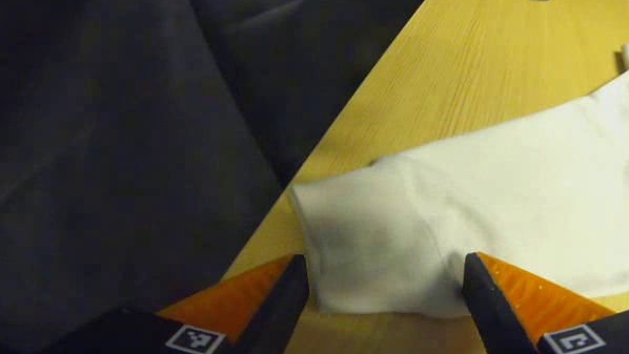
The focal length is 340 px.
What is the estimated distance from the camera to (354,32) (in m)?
0.51

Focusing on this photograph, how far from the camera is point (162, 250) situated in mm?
475

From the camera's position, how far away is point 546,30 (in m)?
0.26

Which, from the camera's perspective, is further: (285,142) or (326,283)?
(285,142)

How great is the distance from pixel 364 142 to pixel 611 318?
195 millimetres

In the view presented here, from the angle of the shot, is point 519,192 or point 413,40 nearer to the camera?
point 519,192

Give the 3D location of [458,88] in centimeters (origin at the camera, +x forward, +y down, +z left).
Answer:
(24.0, -7.8, -11.3)

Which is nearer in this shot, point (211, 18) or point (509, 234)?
point (509, 234)

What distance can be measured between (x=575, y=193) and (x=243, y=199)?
51.5 cm

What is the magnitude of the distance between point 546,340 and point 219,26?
55.3 cm

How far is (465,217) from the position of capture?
0.16 m

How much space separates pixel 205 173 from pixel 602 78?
21.53 inches

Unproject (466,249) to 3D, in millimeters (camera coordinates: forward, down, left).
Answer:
(149, 43, -71)

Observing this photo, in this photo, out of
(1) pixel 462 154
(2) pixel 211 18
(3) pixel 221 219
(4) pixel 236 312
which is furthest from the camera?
(3) pixel 221 219

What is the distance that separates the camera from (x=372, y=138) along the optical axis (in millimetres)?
233

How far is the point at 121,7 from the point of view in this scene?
342 mm

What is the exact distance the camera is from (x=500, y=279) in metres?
0.11

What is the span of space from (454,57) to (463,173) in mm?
153

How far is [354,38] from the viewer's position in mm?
518

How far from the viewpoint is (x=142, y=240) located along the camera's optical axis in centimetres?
45.2

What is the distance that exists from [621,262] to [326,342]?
0.517ft

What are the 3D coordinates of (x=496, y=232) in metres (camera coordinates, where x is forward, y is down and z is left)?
(0.153, 0.036, -0.090)

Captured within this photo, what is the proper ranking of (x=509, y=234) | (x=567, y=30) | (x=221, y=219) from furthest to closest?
(x=221, y=219) > (x=567, y=30) > (x=509, y=234)
